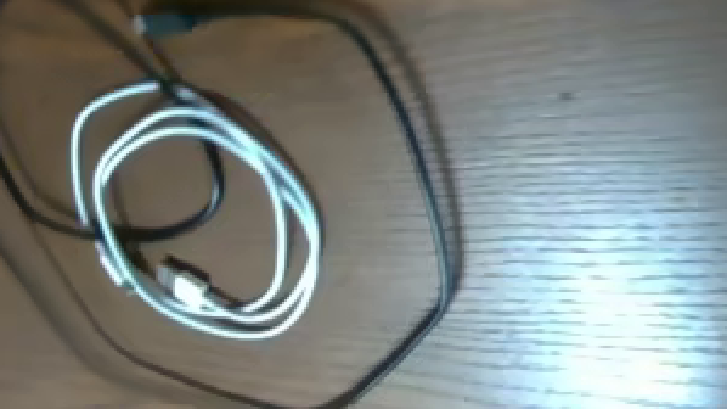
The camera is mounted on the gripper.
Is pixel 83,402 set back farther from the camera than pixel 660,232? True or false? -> true
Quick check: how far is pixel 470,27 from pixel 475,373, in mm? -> Around 147 millimeters, point to point.
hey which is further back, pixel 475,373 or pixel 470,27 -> Probably pixel 475,373.
